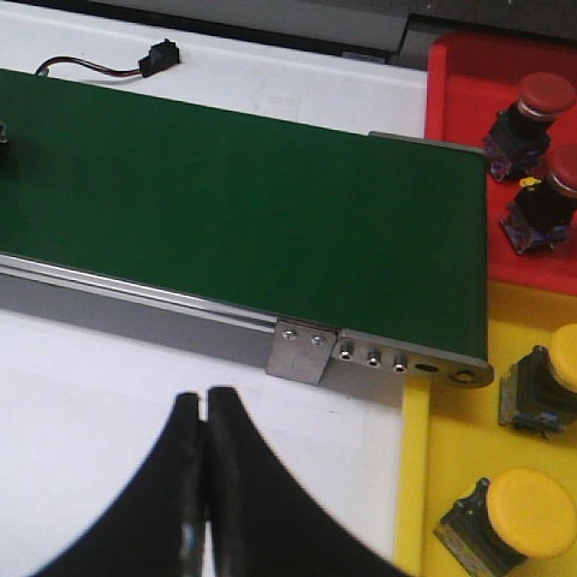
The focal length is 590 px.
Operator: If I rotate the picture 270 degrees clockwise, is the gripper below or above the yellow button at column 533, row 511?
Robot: below
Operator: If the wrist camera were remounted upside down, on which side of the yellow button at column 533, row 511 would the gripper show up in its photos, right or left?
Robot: right
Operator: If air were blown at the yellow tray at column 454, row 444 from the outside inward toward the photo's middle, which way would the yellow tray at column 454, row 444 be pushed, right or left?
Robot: left
